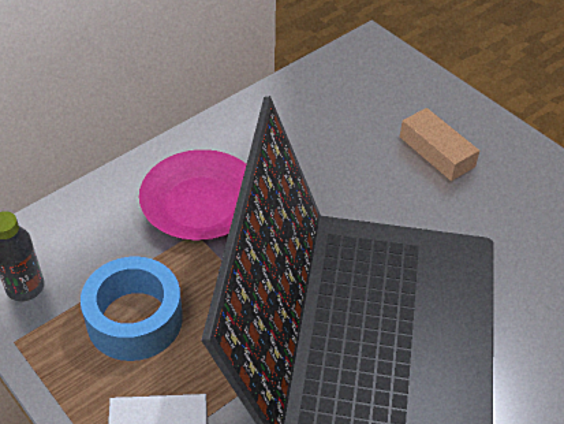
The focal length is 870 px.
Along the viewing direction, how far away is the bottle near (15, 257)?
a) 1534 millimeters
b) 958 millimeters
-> b)
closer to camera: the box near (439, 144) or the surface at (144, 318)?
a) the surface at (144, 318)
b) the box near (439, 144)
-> a)
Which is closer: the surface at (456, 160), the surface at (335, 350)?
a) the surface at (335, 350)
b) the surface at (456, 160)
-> a)
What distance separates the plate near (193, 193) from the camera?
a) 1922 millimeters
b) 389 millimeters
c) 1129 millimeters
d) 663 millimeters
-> c)
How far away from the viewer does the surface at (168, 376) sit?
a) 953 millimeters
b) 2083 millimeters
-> a)
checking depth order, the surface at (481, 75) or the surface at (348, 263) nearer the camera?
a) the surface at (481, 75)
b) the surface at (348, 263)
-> b)
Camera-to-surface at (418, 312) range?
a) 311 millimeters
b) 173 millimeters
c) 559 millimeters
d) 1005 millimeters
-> d)
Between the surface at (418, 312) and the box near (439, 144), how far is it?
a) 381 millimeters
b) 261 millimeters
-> b)
